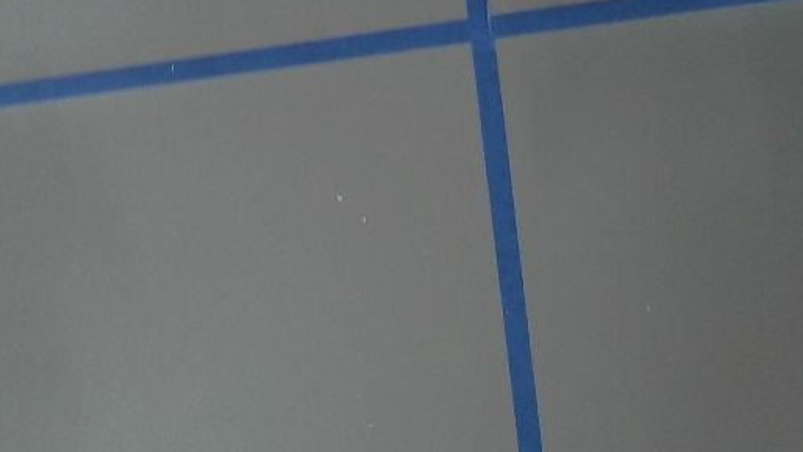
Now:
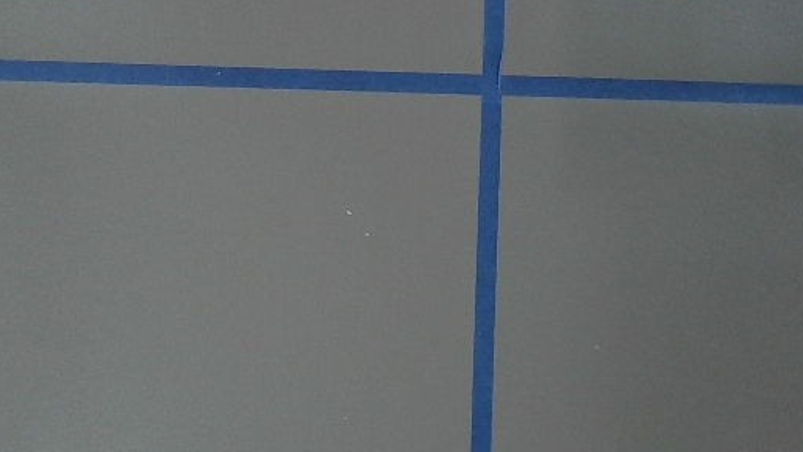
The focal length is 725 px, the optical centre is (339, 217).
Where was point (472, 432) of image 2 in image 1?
[516, 423]
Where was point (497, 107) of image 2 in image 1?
[491, 52]
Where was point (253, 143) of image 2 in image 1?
[224, 137]
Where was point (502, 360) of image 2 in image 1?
[538, 338]
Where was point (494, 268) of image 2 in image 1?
[514, 236]
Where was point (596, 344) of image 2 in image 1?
[645, 306]
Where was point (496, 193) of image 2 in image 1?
[503, 151]
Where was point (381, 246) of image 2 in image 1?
[383, 230]
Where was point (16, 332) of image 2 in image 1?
[8, 379]
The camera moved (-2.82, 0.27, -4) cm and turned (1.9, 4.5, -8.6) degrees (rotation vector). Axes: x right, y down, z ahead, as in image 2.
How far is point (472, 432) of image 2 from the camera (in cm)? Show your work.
In image 1: (516, 423)
Lens distortion: small
With the camera's turn undone = (516, 423) rotated by (-1.9, -4.5, 8.6) degrees = (424, 466)
Shift in x = 424 − 472 = -48 px
Pixels from centre = 424 − 339 = 85 px
Depth = (focal length × move right − pixels from centre × move ahead) / shift = (725 × (-2.82) − 85 × (-4)) / (-48) = (-2044.5 − (-340)) / (-48) = -1704.5 / (-48) = 35.5 cm
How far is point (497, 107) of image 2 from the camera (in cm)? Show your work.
In image 1: (491, 52)
Lens distortion: small
With the camera's turn undone = (491, 52) rotated by (-1.9, -4.5, 8.6) degrees = (452, 99)
Shift in x = 452 − 497 = -45 px
Pixels from centre = 452 − 339 = 113 px
Depth = (focal length × move right − pixels from centre × move ahead) / shift = (725 × (-2.82) − 113 × (-4)) / (-45) = (-2044.5 − (-452)) / (-45) = -1592.5 / (-45) = 35.4 cm
